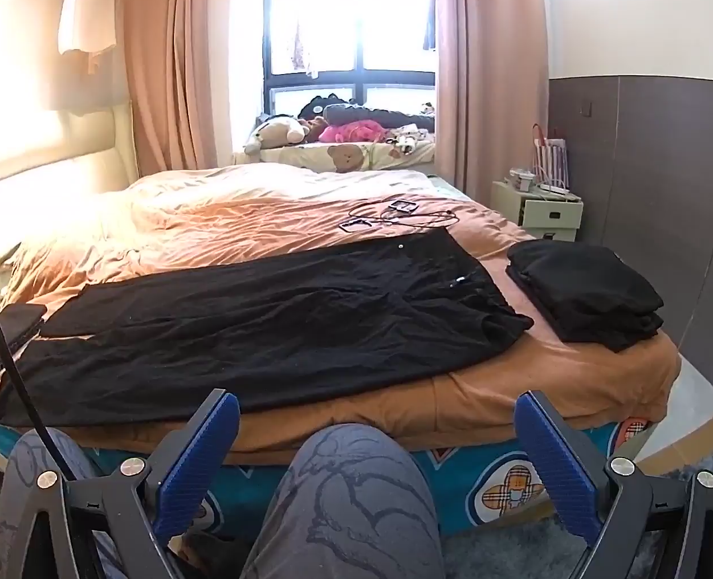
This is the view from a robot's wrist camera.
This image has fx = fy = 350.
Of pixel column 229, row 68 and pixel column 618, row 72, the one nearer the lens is pixel column 618, row 72.
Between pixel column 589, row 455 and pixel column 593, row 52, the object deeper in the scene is pixel column 593, row 52.
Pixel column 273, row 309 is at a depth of 0.52 metres.
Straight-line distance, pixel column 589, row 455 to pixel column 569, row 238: 1.90 metres.
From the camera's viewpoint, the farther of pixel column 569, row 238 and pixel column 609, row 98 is pixel column 569, row 238.
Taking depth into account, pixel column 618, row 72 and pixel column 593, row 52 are 0.22 metres apart.
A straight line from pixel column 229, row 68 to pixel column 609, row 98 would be 1.96 metres long.
